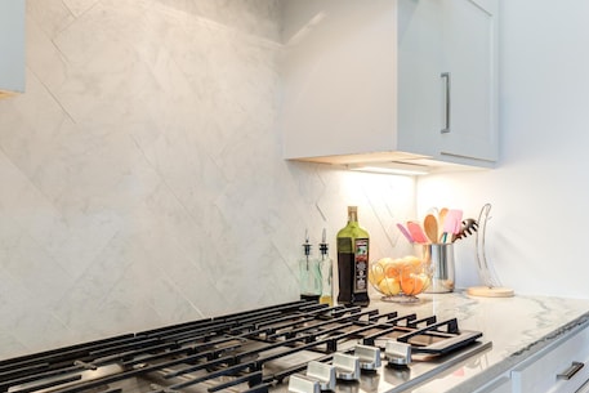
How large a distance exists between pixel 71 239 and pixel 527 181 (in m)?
1.60

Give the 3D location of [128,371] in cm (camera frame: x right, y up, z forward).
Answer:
(-28, -30, 93)

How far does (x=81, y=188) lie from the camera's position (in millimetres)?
1177

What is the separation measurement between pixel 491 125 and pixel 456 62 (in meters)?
0.35

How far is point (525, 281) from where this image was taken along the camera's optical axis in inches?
80.5

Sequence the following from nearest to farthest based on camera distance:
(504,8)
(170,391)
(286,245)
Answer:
(170,391), (286,245), (504,8)

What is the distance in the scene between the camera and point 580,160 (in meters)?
1.96

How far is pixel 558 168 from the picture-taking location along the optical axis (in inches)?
78.8

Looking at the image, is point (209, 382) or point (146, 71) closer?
point (209, 382)

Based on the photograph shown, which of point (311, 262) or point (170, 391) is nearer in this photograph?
point (170, 391)

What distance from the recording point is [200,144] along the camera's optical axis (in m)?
1.44

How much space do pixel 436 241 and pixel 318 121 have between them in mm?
726

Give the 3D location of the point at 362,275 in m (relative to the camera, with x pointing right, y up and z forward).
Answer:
(0.21, -0.25, 1.78)

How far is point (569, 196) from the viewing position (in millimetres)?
1977

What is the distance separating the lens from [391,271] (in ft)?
6.00

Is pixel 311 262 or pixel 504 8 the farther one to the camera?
pixel 504 8

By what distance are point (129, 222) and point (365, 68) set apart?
2.53 ft

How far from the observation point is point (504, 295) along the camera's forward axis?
6.45 feet

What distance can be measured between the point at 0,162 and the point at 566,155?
5.82 feet

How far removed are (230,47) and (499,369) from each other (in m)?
1.04

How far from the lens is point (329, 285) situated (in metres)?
1.76

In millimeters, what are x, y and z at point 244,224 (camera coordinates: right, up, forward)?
(-141, -79, 1558)

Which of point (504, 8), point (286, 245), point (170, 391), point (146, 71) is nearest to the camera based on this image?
point (170, 391)
